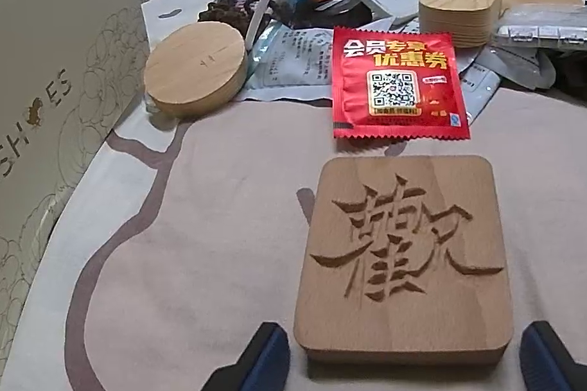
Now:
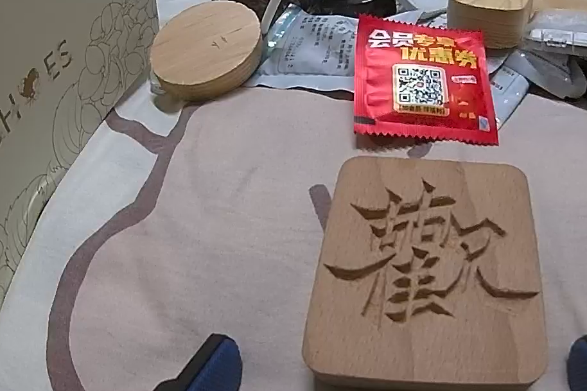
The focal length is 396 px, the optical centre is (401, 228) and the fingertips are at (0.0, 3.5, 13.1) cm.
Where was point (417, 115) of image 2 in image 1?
[392, 116]
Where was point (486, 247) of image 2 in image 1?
[454, 230]
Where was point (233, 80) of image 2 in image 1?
[222, 96]
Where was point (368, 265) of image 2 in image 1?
[349, 253]
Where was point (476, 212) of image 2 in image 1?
[444, 200]
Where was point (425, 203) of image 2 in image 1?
[399, 195]
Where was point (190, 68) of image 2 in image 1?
[181, 87]
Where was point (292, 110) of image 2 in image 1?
[278, 121]
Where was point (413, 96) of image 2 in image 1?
[387, 99]
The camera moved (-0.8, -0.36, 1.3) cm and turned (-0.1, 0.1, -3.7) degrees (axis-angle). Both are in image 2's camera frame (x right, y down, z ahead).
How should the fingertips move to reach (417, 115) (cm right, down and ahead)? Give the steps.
Same point in image 1: (392, 116)
Lens distortion: too large to triangulate
Depth: about 15.8 cm
Right of the camera: about 0.7 cm
Down from the camera: about -4.7 cm
Offset = (right, down, depth) - fingertips = (0.7, -4.7, 15.8) - (0.0, 3.5, 13.1) = (0.7, -8.2, 2.7) cm
Between the fingers? no
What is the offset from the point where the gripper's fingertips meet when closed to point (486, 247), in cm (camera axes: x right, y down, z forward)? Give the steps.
Same point in image 1: (454, 230)
Lens distortion: small
Without the rotation = (454, 230) rotated by (0.1, -0.1, 3.7) degrees = (453, 233)
Parallax in x = 453 - 486 = -33 px
Pixels from centre = 453 - 401 = 52 px
Depth = (focal length * move right - pixels from centre * move ahead) / parallax = (396 * (-0.8) - 52 * 1.3) / (-33) = (-316.8 - 67.6) / (-33) = -384.4 / (-33) = 11.6 cm
Right of the camera = (x - centre x) * depth / focal length = (486 - 401) * 11.6 / 396 = 2.5 cm
Down from the camera = (y - centre y) * depth / focal length = (247 - 228) * 11.6 / 396 = 0.6 cm
Offset = (right, down, depth) - fingertips = (2.5, 0.6, 11.6) - (0.0, 3.5, 13.1) = (2.5, -2.9, -1.5) cm
Between the fingers? no
